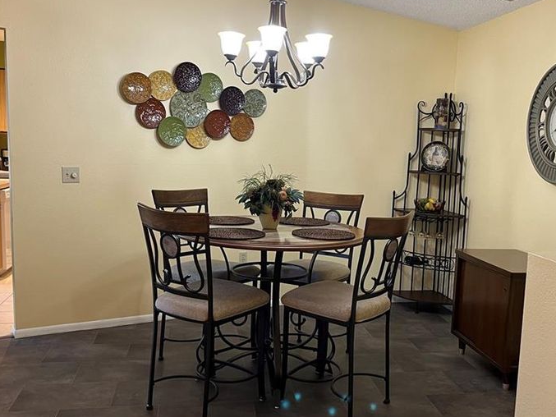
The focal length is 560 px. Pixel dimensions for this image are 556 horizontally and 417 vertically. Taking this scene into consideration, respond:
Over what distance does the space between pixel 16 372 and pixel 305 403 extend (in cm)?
171

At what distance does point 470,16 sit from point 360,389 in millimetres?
2919

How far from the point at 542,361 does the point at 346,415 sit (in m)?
1.48

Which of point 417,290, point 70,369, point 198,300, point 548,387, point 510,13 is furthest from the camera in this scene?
point 417,290

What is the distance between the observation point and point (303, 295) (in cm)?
300

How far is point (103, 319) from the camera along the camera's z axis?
164 inches

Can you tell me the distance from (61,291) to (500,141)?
3368 millimetres

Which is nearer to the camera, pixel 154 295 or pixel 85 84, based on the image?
pixel 154 295

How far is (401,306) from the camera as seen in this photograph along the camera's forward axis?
189 inches

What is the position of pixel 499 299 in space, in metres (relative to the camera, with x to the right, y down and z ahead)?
(1.28, 0.52, 3.19)

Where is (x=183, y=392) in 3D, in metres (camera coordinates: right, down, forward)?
(-0.51, 1.01, 3.07)

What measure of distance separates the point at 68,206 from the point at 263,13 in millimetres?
2056

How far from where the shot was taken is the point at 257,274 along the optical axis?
329 centimetres

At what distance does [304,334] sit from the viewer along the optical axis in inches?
142

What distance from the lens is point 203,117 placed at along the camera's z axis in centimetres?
429

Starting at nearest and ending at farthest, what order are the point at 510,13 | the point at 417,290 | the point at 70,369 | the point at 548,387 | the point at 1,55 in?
the point at 548,387, the point at 70,369, the point at 510,13, the point at 417,290, the point at 1,55

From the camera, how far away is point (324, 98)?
15.2ft

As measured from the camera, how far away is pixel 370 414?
2867 mm

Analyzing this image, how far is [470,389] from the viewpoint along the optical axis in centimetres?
317

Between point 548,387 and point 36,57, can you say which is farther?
point 36,57

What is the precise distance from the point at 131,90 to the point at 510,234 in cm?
289

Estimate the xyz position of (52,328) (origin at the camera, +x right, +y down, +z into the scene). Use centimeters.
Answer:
(-158, 85, 399)

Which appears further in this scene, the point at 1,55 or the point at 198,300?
the point at 1,55
